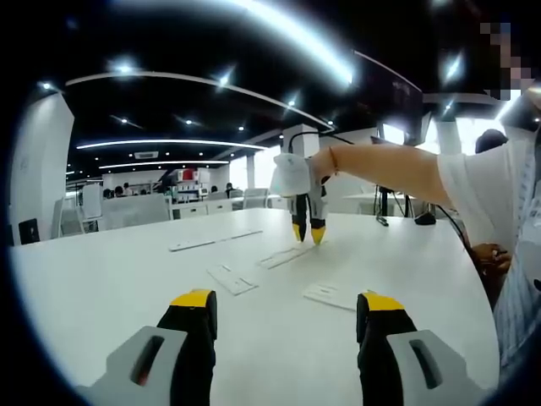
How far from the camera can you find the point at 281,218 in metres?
0.811

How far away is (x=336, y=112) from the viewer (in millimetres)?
3636

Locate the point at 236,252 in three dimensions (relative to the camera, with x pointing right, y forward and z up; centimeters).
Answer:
(-10.3, 37.7, -9.5)

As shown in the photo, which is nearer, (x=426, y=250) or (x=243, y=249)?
(x=426, y=250)

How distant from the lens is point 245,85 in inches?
97.12

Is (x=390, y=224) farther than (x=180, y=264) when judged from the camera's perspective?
Yes

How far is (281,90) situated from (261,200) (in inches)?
80.64

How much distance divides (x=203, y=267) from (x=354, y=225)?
0.490 meters

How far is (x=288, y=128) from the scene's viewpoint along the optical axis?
4.673 meters

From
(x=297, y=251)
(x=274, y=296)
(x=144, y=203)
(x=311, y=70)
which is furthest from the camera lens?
(x=311, y=70)

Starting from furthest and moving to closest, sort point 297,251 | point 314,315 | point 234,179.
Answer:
point 234,179, point 297,251, point 314,315

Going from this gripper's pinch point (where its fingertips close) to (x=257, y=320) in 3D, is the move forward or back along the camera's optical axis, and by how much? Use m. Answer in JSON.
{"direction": "forward", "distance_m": 0.035}

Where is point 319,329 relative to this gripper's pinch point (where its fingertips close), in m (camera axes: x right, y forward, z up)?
(0.037, 0.015, -0.064)

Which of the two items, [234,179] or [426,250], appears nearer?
[426,250]

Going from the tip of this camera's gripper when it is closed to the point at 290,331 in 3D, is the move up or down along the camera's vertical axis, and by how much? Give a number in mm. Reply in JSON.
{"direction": "down", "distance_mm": 65}

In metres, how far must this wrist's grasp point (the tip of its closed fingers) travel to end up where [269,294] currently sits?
0.104

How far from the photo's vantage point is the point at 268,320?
15.9 centimetres

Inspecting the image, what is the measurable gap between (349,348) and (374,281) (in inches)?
5.05

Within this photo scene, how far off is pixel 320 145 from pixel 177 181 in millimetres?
4668

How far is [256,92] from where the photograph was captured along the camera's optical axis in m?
2.649

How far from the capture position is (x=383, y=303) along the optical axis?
0.080 metres

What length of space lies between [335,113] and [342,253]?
424.2cm

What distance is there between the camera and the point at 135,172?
4565 mm

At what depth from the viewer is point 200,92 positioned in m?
2.483

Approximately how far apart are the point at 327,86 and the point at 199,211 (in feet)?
9.691

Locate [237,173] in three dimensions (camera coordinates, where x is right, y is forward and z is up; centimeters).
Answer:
(-150.7, 565.0, 115.9)

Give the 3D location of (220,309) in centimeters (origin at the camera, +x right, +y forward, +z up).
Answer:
(-7.3, 17.5, -11.5)
